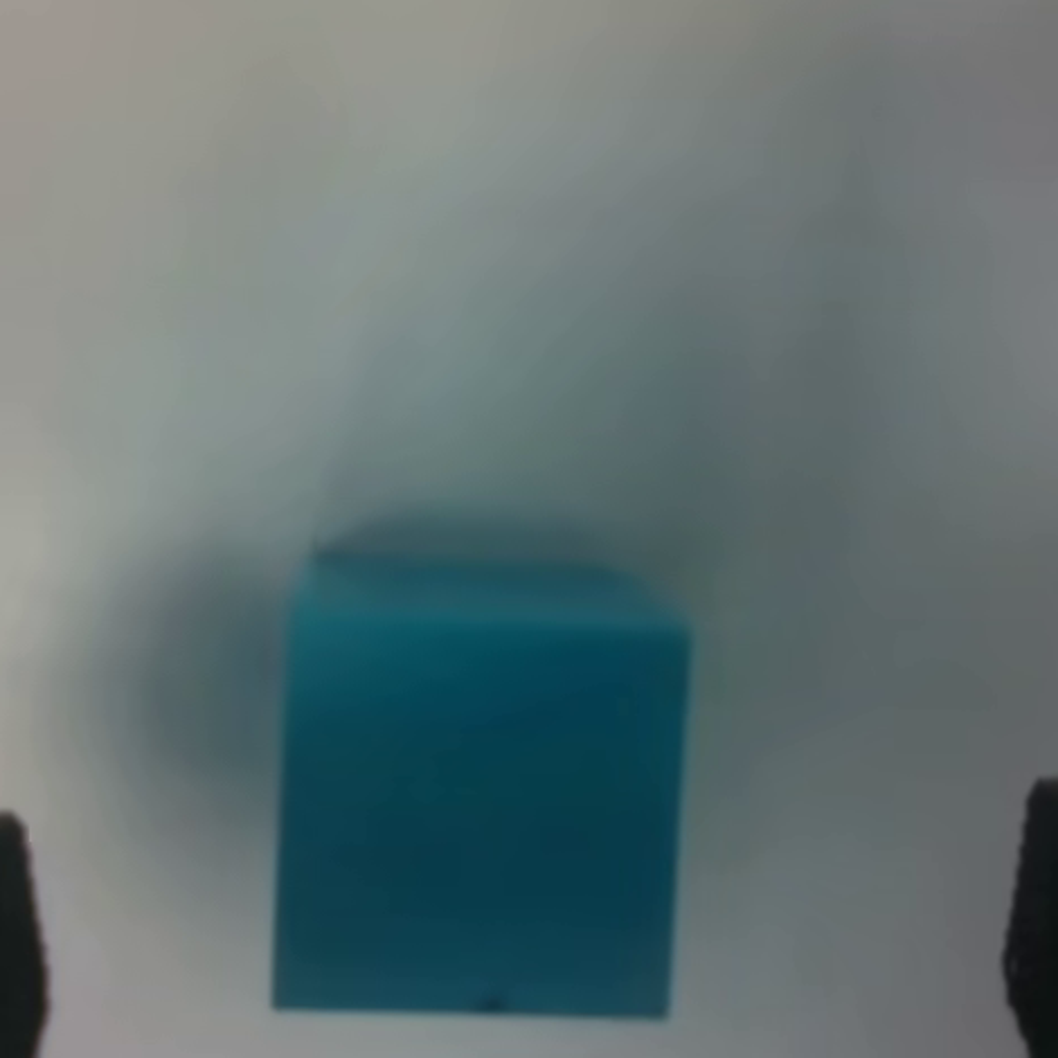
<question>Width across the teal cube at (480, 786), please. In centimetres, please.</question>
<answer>Approximately 3.7cm.</answer>
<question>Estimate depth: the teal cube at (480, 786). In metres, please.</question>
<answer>It's 0.124m away.</answer>
